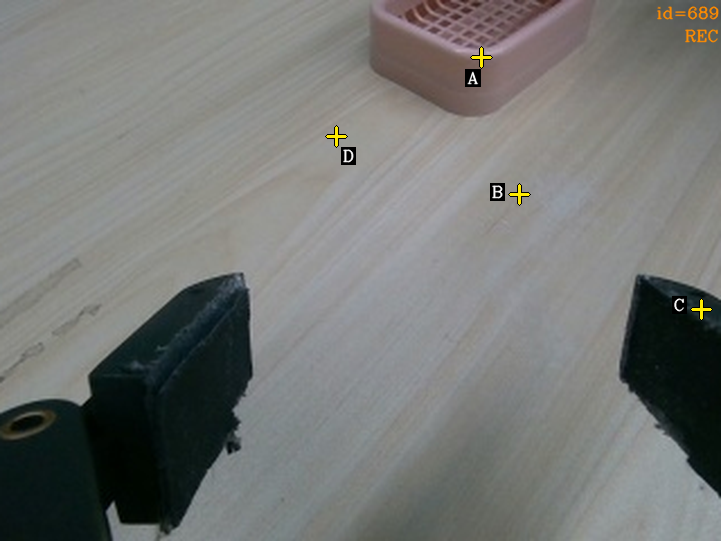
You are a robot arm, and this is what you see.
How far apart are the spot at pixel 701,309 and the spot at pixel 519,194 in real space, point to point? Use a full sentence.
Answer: The estimated distance from the spot at pixel 519,194 to the spot at pixel 701,309 is 6.0 in.
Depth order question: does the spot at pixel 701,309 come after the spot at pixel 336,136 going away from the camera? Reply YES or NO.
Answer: NO.
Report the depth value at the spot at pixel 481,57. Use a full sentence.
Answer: The spot at pixel 481,57 sits 9.1 in from the camera.
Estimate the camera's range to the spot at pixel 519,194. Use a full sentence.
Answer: The spot at pixel 519,194 appears at a camera distance of 8.7 in.
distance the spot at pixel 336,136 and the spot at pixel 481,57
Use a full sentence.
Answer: Measured in 3D, the distance from the spot at pixel 336,136 to the spot at pixel 481,57 is 3.1 in.
